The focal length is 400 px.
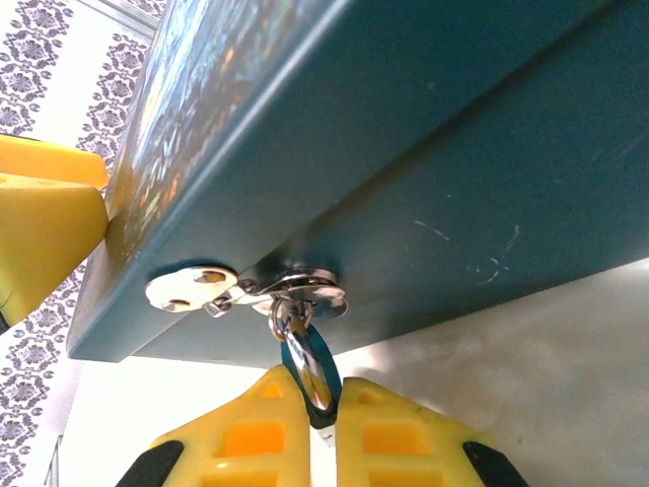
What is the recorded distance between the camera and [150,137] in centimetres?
9.1

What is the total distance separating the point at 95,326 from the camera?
91 millimetres

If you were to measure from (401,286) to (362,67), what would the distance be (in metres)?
0.055

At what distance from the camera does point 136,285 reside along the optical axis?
0.071 m

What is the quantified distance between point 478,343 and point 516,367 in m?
0.011

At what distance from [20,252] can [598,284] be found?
4.98 inches

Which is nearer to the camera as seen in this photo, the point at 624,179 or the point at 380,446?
the point at 624,179

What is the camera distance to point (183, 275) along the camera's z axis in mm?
65

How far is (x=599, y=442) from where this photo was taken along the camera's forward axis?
0.070 m

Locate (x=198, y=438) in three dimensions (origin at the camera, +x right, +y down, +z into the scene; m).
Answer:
(-0.021, 0.032, 0.066)

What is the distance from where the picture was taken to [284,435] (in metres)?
0.069

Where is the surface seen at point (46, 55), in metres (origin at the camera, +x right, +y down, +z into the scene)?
(-0.462, -0.319, 0.654)

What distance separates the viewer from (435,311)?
0.095 metres

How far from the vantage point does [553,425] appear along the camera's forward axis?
76mm

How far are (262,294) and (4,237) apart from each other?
6.4cm

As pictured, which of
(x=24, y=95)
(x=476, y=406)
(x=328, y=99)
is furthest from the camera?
(x=24, y=95)

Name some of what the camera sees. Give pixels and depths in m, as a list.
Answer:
- silvery hasp (274, 288): 0.076 m
- tiny padlock (312, 367): 0.080 m
- Starry Night box (436, 142): 0.044 m

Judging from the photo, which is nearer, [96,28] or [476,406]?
[476,406]
